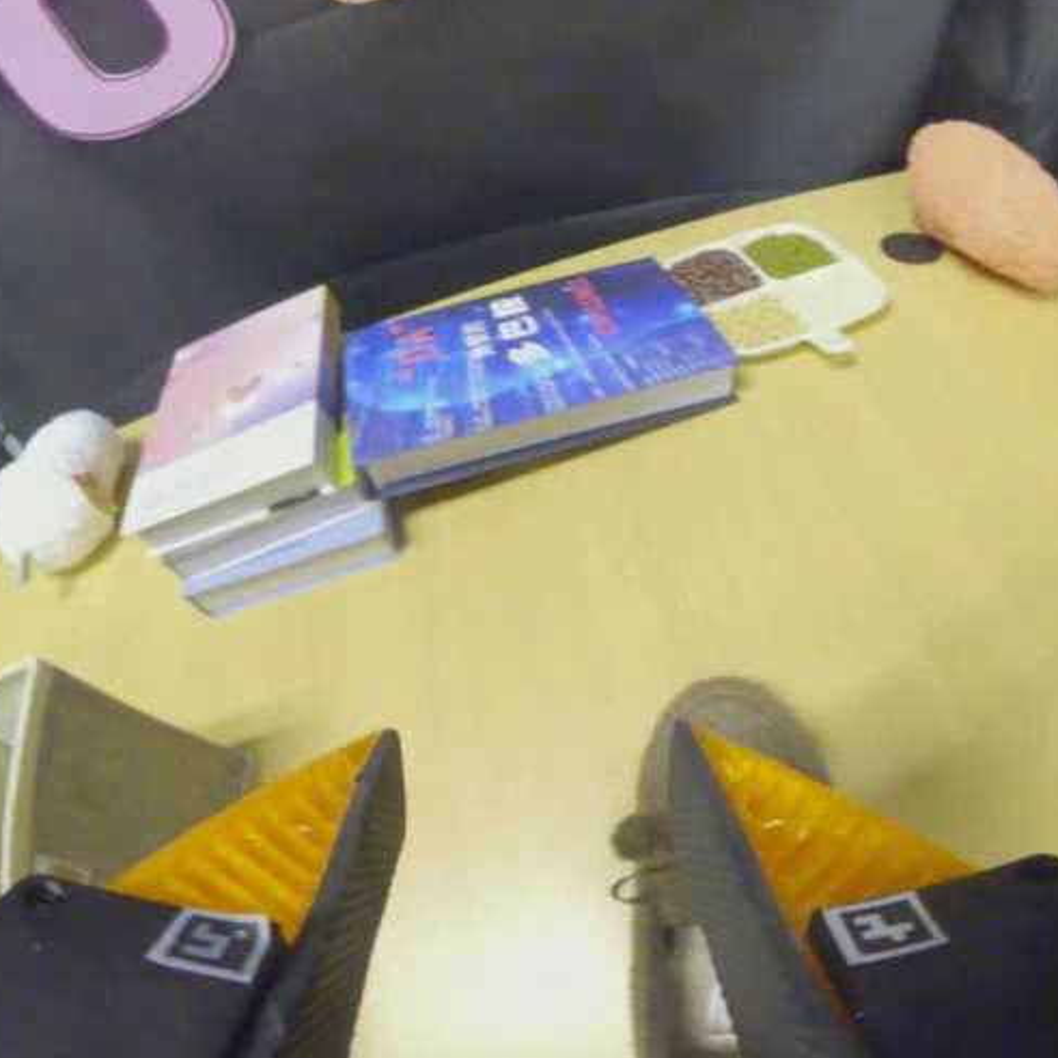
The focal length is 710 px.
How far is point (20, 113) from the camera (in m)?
0.497
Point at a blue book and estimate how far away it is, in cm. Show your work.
Position in the image: (572, 360)
Endpoints: (351, 417), (712, 327)
Span in the image = √((712 − 351)² + (417 − 327)²) = 372 px
Actual span ≈ 26.6 cm
Distance from the camera = focal length × actual span / span in the image = 710 × 26.6 / 372 = 50.8 cm
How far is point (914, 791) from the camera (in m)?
0.268
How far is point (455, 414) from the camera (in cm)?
45.6
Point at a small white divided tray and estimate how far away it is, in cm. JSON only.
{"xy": [772, 311], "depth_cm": 51.9}
